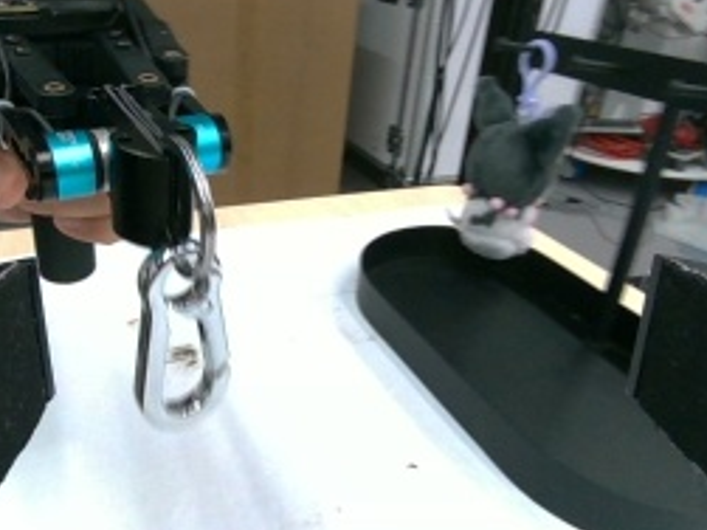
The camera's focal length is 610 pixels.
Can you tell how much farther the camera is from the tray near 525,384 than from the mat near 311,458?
7.9 centimetres

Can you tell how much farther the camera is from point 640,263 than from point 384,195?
147.3 centimetres

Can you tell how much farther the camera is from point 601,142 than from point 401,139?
63.0 centimetres

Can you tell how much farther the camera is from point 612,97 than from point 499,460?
270.6 centimetres

